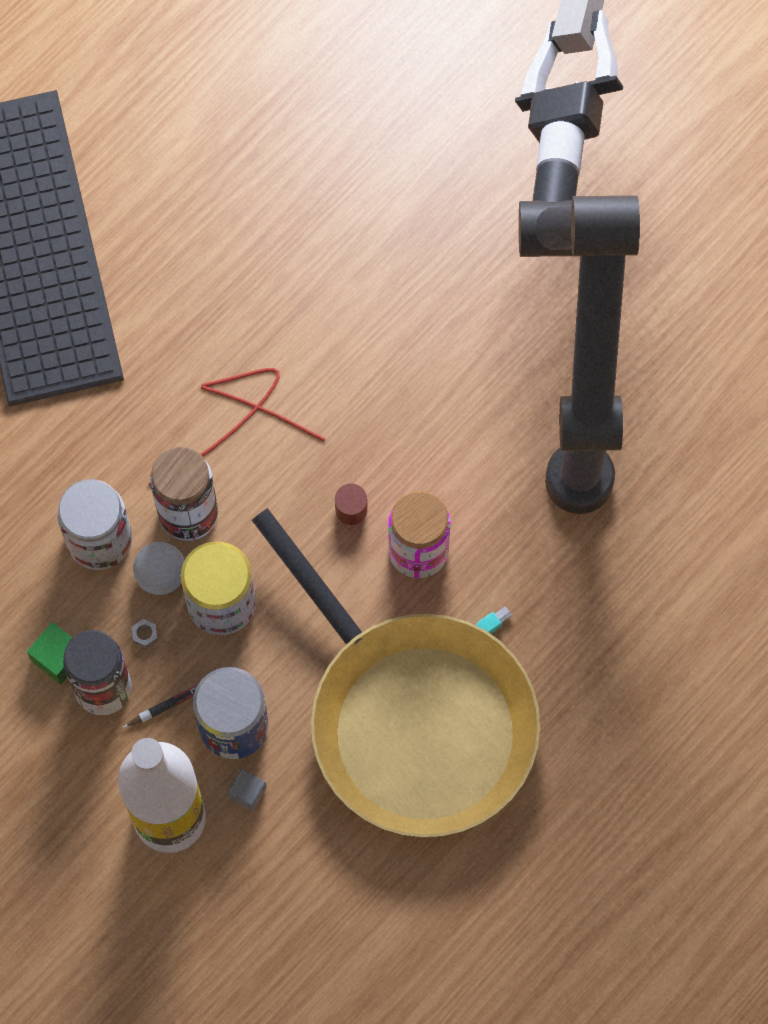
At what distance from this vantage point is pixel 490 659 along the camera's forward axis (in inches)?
121.97

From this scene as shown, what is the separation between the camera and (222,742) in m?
3.012

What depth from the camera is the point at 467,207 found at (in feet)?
10.759

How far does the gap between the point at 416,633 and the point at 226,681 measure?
227 mm

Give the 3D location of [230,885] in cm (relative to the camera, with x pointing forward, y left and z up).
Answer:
(304.7, 16.0, -39.0)

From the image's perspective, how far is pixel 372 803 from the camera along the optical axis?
3.065 meters

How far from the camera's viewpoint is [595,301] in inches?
111.35

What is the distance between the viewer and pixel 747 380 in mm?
3216

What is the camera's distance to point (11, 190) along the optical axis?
3268 millimetres

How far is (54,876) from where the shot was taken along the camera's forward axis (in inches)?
120.08

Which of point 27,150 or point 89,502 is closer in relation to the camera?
point 89,502

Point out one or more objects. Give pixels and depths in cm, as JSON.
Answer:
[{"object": "can", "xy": [231, 713], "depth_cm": 299.0}, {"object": "plug", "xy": [494, 620], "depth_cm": 311.8}]

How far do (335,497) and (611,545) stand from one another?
30.4 centimetres

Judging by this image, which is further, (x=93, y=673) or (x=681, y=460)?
(x=681, y=460)

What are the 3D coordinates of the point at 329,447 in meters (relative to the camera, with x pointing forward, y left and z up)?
(3.193, 0.060, 0.071)

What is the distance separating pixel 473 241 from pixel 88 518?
557mm

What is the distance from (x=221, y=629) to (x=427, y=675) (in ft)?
0.738
